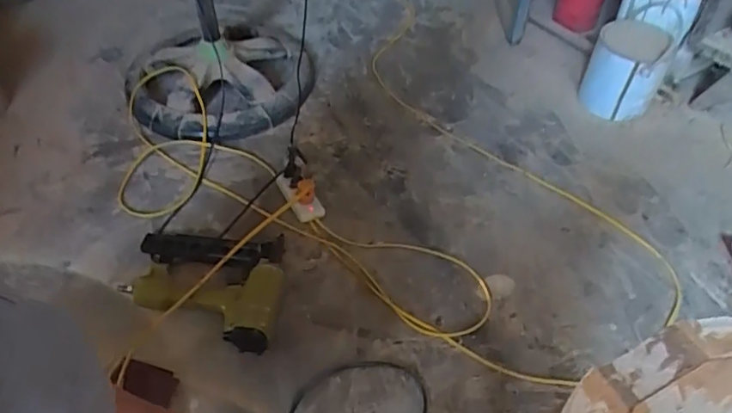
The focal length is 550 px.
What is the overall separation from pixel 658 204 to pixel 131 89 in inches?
47.37

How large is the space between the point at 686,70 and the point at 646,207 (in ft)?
1.306

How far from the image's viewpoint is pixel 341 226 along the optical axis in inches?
48.80

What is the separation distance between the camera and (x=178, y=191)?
3.909ft

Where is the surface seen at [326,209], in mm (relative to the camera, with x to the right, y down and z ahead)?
(-87, 7, 1227)

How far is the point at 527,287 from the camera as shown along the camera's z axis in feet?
3.517

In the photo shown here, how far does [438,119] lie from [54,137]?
0.889m

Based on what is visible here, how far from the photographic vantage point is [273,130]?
52.34 inches

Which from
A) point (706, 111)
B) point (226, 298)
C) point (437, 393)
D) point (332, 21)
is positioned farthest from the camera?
point (332, 21)

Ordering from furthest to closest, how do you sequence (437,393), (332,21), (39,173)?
1. (332,21)
2. (39,173)
3. (437,393)

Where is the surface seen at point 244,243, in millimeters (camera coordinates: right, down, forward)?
(-236, 71, 1071)

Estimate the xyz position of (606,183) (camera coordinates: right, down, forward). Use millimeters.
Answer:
(530, -50, 1219)

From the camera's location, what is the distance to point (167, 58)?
1.325 m

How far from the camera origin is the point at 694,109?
132.4 cm

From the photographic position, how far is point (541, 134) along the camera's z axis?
1.305m

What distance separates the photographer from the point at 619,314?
1.020 m

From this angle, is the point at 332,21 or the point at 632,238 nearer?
the point at 632,238

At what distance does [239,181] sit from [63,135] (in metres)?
0.407

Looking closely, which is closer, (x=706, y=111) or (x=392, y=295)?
(x=392, y=295)

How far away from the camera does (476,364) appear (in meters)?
0.968

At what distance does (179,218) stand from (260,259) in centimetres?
21.6

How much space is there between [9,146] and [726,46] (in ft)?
5.198
